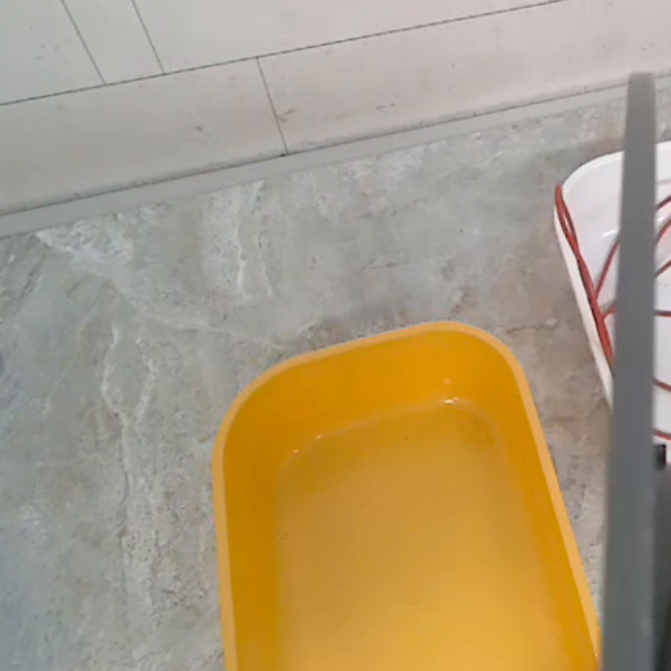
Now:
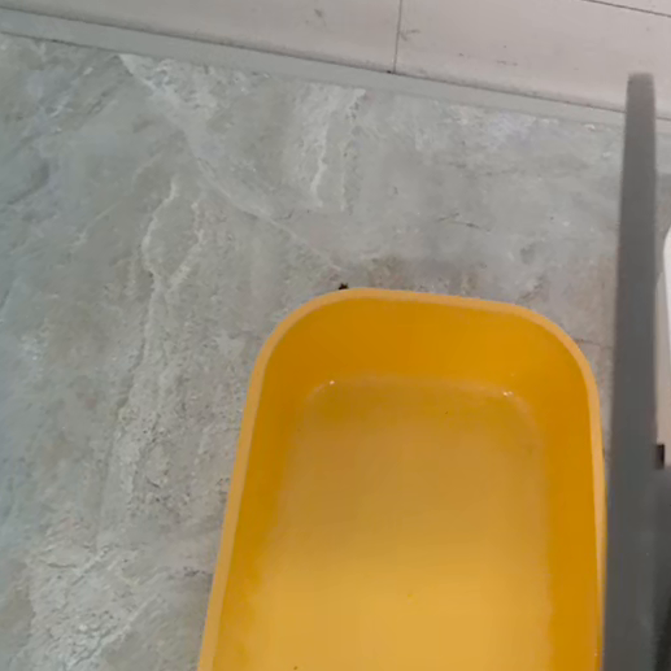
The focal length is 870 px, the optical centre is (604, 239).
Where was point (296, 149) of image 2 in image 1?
[215, 258]
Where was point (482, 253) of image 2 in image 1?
[405, 286]
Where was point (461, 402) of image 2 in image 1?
[419, 423]
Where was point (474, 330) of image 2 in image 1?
[404, 357]
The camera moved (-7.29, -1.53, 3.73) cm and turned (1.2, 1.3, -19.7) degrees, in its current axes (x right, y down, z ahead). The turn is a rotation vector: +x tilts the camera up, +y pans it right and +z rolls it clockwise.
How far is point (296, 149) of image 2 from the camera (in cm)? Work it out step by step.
Match in image 1: (215, 258)
Lens distortion: small
Corrected for the turn = (215, 258) rotated by (-1.2, -1.3, 19.7) degrees = (205, 139)
Shift in x = 205 - 296 = -91 px
Pixels from centre = 205 - 604 = -399 px
Depth = (focal length · move right - pixels from centre · move ahead) / shift = (870 · (-7.29) - (-399) · 3.73) / (-91) = (-6342.3 - (-1488.27)) / (-91) = -4854.03 / (-91) = 53.3 cm
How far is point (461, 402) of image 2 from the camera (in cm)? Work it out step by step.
Match in image 1: (419, 423)
Lens distortion: small, but non-square pixels can throw off triangulation
Estimated depth ≈ 47.7 cm
